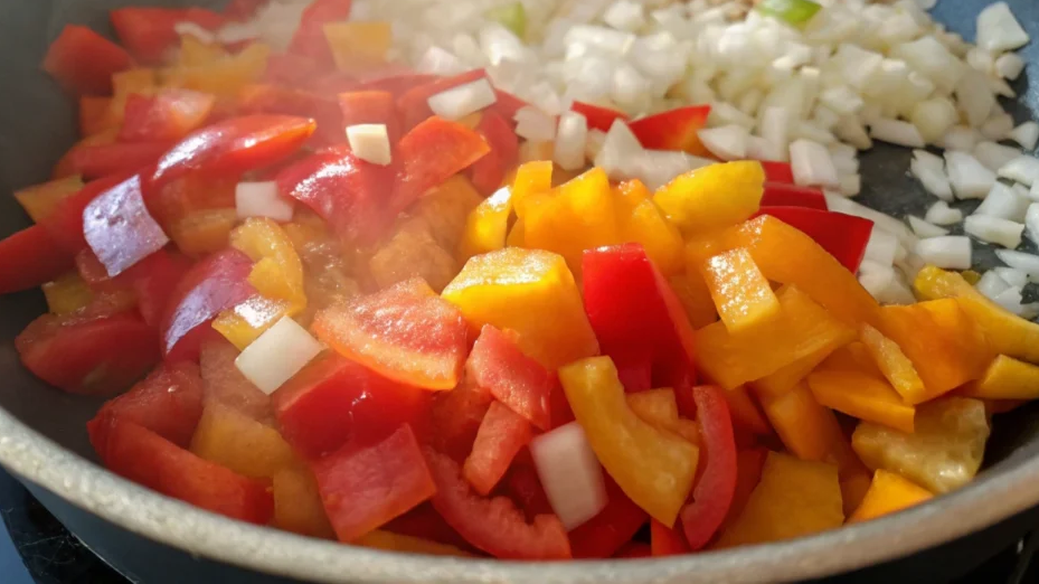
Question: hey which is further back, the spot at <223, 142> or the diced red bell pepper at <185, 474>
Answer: The spot at <223, 142>

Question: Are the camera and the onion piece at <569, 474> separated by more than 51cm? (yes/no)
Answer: No

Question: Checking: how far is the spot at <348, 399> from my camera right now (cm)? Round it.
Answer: About 24cm

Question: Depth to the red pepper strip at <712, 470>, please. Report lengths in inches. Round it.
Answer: About 9in

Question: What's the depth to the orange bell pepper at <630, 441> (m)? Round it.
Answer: About 0.23m

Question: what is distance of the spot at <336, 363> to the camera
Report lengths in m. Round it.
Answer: About 0.25m

